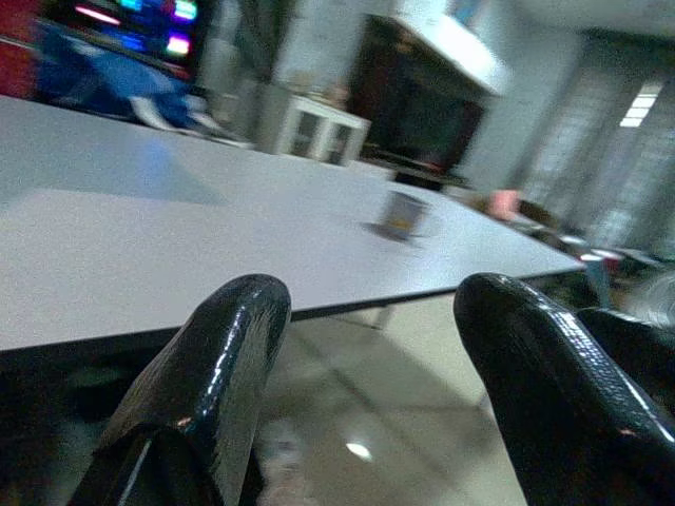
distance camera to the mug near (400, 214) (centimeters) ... 83.2
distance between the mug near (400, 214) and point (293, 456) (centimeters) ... 66.8
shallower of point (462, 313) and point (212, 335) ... point (212, 335)
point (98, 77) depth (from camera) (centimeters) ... 89.4
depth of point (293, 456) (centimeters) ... 106.6
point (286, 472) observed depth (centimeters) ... 100.5
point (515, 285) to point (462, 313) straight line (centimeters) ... 2.0
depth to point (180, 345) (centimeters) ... 6.7
